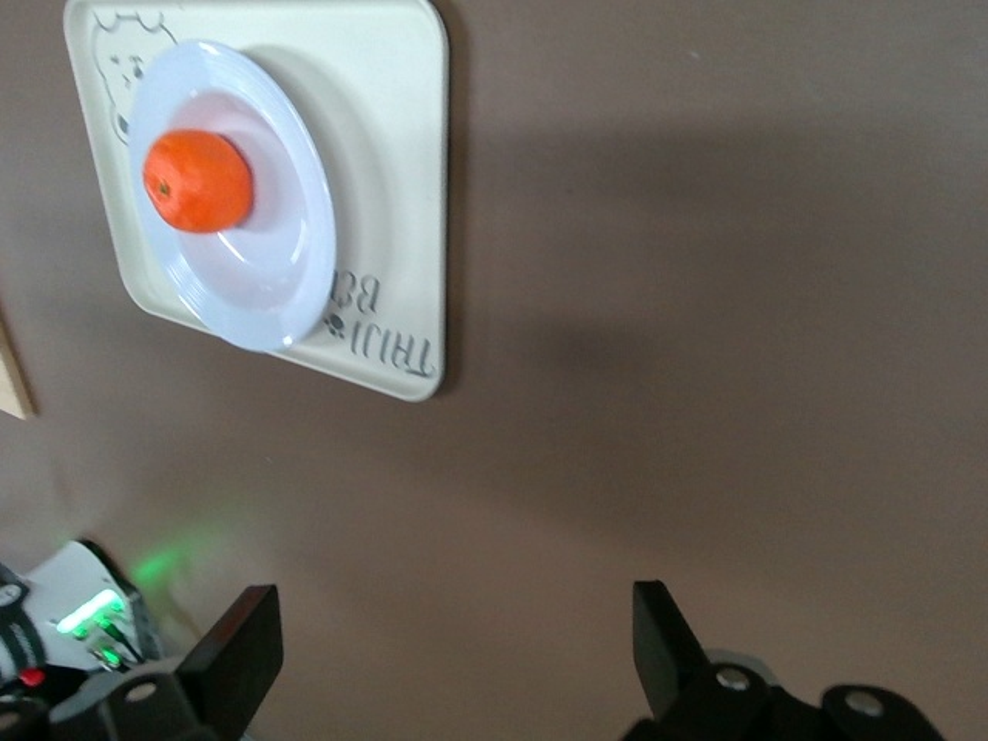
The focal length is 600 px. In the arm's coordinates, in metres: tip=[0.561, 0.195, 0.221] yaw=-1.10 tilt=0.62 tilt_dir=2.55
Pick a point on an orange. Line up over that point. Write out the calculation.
Orange: at (196, 176)
Spot straight below the gripper: (681, 343)
Gap right in the image ≈ -0.331 m
Gap up in the image ≈ 0.084 m
Image right, in the arm's axes = (cos(yaw), sin(yaw)) = (cos(-1.10), sin(-1.10)) = (0.454, -0.891)
Image up, in the arm's axes = (-sin(yaw), cos(yaw)) = (0.891, 0.454)
Move = gap right × image right + gap up × image up = -0.331 × (0.454, -0.891) + 0.084 × (0.891, 0.454) = (-0.075, 0.333) m
Goal = tip + move = (0.561, 0.195) + (-0.075, 0.333) = (0.486, 0.528) m
Distance to move = √((-0.075)² + 0.333²) = 0.341 m
Lined up to begin with (within 0.02 m)? 0.341 ≥ 0.02, so no
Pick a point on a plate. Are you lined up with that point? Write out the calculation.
Plate: at (255, 278)
Spot straight below the gripper: (681, 343)
Gap right in the image ≈ -0.352 m
Gap up in the image ≈ -0.002 m
Image right, in the arm's axes = (cos(yaw), sin(yaw)) = (cos(-1.10), sin(-1.10)) = (0.454, -0.891)
Image up, in the arm's axes = (-sin(yaw), cos(yaw)) = (0.891, 0.454)
Move = gap right × image right + gap up × image up = -0.352 × (0.454, -0.891) + (-0.002) × (0.891, 0.454) = (-0.162, 0.313) m
Goal = tip + move = (0.561, 0.195) + (-0.162, 0.313) = (0.399, 0.508) m
Distance to move = √((-0.162)² + 0.313²) = 0.352 m
Lined up (within 0.02 m)? 0.352 ≥ 0.02, so no
